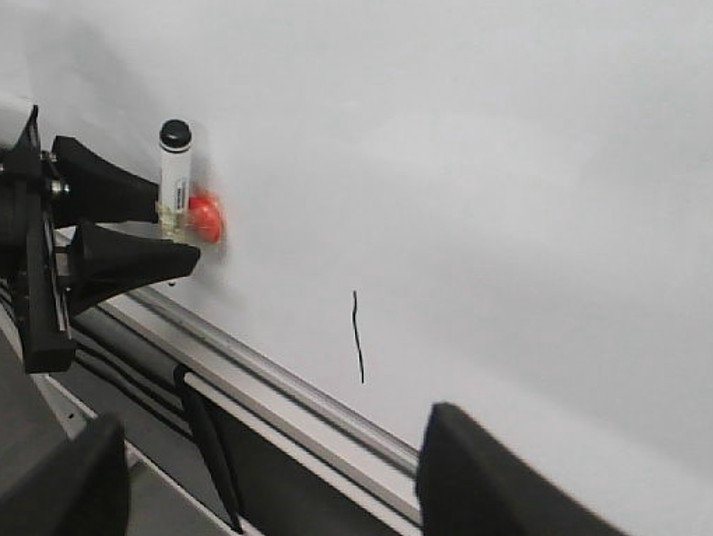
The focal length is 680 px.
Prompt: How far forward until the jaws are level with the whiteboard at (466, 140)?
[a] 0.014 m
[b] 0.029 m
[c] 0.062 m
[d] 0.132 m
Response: [d]

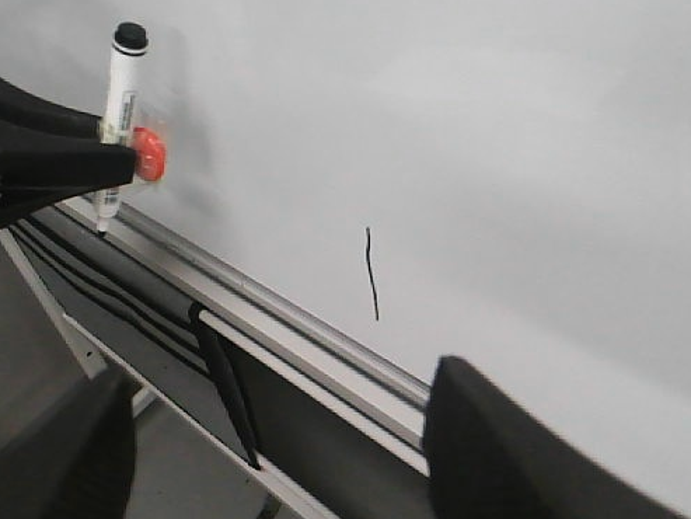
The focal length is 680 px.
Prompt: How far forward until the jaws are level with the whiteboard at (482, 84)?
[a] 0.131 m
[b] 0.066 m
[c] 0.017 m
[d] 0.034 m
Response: [a]

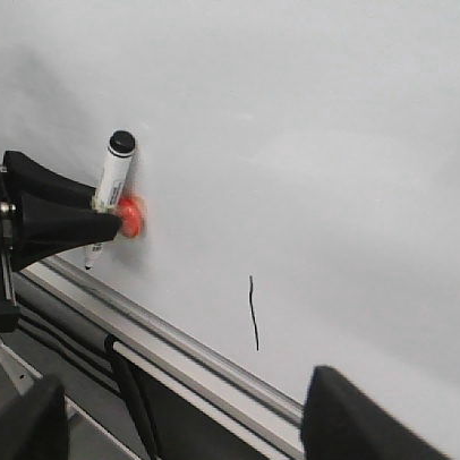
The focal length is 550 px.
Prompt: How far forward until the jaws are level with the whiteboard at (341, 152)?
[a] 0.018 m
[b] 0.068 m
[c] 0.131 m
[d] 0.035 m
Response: [c]

